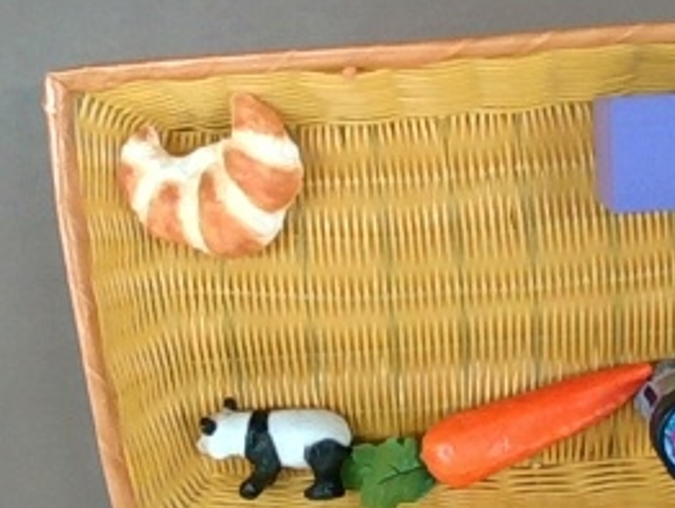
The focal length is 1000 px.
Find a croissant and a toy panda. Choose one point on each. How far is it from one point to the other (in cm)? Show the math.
Croissant: at (220, 197), depth: about 54.4 cm
Toy panda: at (271, 439), depth: about 58.3 cm
Difference across the image: about 14.0 cm
Depth difference = 58.3 - 54.4 = 3.9 cm
Straight-line distance = sqrt(difference across the image^2 + depth difference^2) = sqrt(14.0^2 + 3.9^2) = 14.5 cm
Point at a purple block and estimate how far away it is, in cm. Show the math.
Pixel: (660, 143)
Edges: (658, 96), (663, 210)
Size in the image = sqrt((663 - 658)^2 + (210 - 96)^2) = 114 px
Actual size: about 5.9 cm
Distance from the camera = focal length * actual size / size in the image = 1000 * 5.9 / 114 = 51.8 cm
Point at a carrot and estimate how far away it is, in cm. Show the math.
Pixel: (501, 434)
Edges: (426, 465), (651, 364)
Size in the image = sqrt((651 - 426)^2 + (465 - 364)^2) = 247 px
Actual size: about 14.5 cm
Distance from the camera = focal length * actual size / size in the image = 1000 * 14.5 / 247 = 58.7 cm
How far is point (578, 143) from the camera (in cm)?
58.6
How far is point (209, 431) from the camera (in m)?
0.588
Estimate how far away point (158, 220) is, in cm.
55.3
